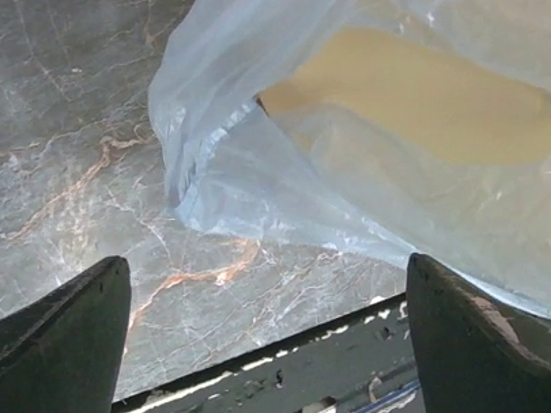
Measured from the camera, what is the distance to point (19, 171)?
206 mm

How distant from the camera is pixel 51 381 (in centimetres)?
9.5

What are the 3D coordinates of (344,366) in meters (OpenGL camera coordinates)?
(0.039, -0.090, -0.333)

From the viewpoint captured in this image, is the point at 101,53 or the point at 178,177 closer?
the point at 101,53

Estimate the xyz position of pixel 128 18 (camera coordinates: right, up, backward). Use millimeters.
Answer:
(-54, 70, -216)

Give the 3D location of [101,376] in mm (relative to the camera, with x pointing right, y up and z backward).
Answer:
(-37, -36, -124)

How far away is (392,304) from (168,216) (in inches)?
6.45

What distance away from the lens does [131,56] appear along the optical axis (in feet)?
0.721

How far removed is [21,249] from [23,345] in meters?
0.134

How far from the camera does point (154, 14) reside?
22.1 centimetres

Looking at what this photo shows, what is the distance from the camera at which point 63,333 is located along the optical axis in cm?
10.0

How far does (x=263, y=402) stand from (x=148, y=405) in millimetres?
66

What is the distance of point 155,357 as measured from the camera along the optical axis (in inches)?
10.14

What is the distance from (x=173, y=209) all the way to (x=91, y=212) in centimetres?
3.4

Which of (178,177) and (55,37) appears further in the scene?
(178,177)

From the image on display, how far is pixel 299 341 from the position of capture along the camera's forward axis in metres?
0.310

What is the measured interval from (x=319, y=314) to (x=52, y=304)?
0.218m

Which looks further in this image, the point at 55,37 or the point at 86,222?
the point at 86,222

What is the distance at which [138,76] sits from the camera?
0.223 metres

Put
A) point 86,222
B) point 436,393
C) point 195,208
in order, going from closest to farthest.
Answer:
point 436,393 → point 86,222 → point 195,208

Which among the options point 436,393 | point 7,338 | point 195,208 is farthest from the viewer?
point 195,208

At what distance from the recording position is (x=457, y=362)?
0.108 meters
